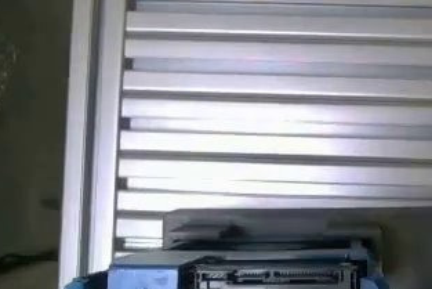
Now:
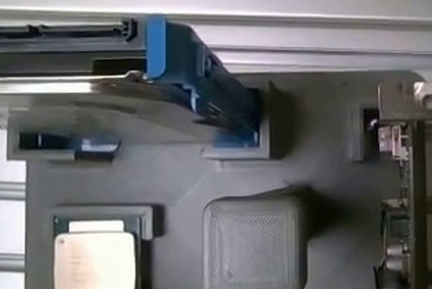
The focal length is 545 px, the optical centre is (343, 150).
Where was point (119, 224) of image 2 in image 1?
out of view
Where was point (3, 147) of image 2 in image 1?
hidden
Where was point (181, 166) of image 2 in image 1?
hidden
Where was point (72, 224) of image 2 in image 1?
out of view
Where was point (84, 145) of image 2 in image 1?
hidden
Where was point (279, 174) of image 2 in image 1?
out of view
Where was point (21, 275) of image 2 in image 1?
out of view
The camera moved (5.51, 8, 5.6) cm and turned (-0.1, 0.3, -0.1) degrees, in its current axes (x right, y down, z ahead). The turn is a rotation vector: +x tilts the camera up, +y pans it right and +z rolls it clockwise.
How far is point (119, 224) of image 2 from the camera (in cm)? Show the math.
Same point in image 1: out of view, so can't triangulate
Estimated depth ≈ 28.2 cm
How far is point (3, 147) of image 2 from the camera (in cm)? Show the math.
Same point in image 1: hidden, so can't triangulate
Estimated depth ≈ 30.4 cm
